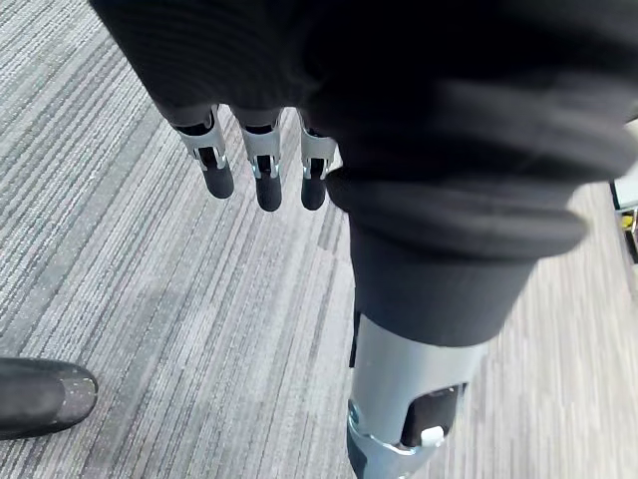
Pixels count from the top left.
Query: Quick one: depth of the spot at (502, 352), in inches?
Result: 30.2 inches
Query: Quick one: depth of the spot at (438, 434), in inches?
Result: 3.4 inches
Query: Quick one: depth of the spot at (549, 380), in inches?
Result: 35.7 inches
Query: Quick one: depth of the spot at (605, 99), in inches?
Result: 1.9 inches
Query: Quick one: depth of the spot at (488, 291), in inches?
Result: 2.5 inches
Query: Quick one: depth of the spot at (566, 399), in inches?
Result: 37.7 inches
